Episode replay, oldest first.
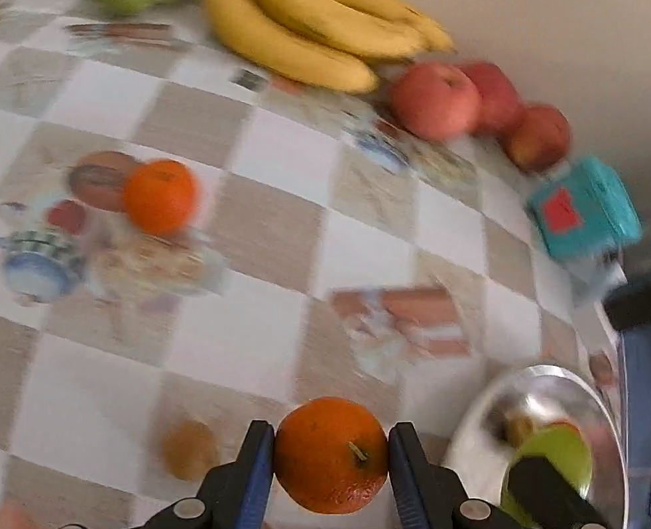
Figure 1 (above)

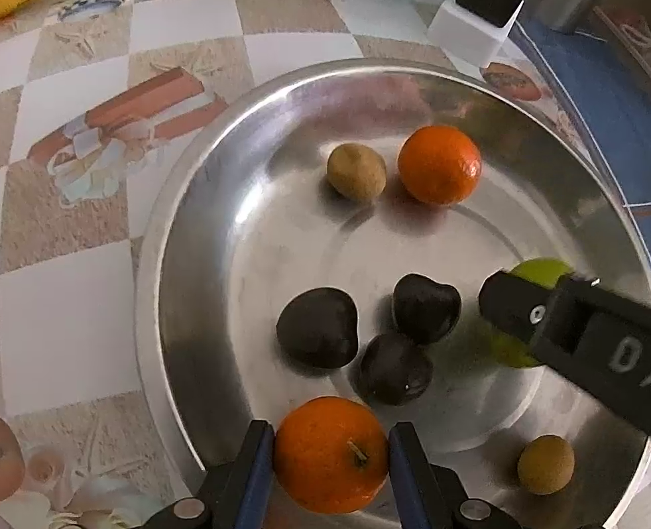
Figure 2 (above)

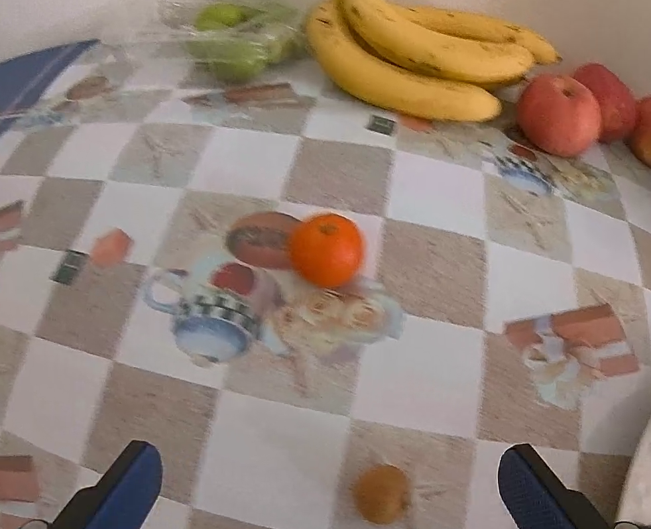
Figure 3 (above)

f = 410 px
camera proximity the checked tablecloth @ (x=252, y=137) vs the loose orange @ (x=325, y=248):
The loose orange
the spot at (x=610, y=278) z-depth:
23.8 cm
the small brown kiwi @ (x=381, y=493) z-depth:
15.1 cm
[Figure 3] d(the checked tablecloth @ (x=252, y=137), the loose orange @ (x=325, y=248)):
13.3 cm
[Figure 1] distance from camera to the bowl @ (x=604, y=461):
25.9 cm
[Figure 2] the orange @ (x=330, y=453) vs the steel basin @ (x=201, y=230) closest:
The orange
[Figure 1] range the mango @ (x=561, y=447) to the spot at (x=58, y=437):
22.1 cm
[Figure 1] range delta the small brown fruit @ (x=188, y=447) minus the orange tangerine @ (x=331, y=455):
5.1 cm
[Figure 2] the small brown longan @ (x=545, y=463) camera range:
13.2 cm
